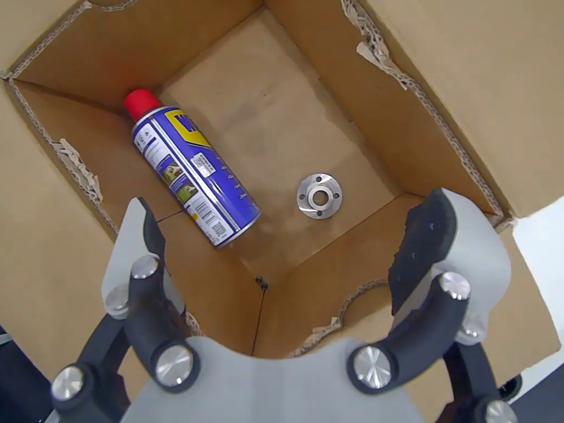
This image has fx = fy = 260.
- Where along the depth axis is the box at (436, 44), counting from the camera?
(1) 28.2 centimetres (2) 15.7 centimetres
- (2)
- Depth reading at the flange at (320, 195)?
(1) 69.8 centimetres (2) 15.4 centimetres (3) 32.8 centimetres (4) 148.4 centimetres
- (3)
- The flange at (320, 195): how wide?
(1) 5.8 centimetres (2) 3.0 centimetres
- (1)
